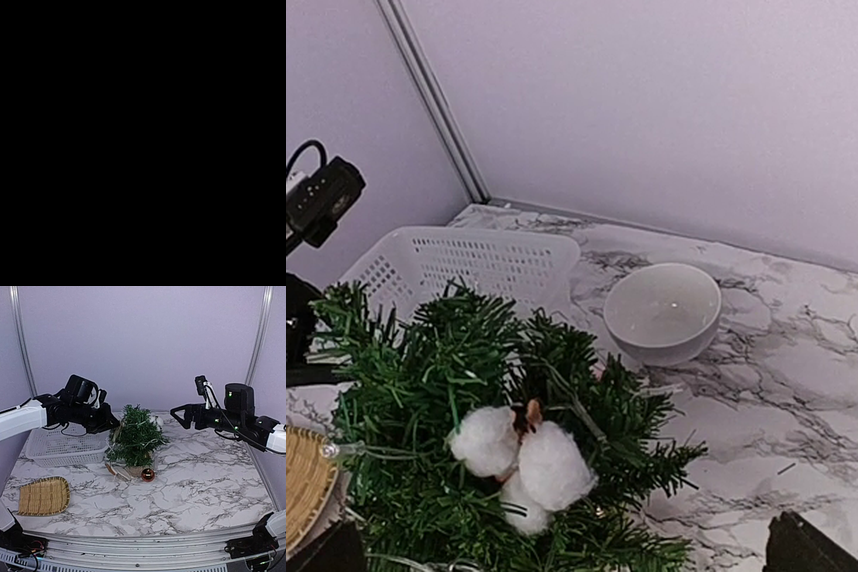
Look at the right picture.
The lateral move that lines the hand up with the white bowl @ column 662, row 310 is 10.9cm right.
Along the gripper's pointing direction, the white bowl @ column 662, row 310 lies ahead of the fingertips by 39.7cm.
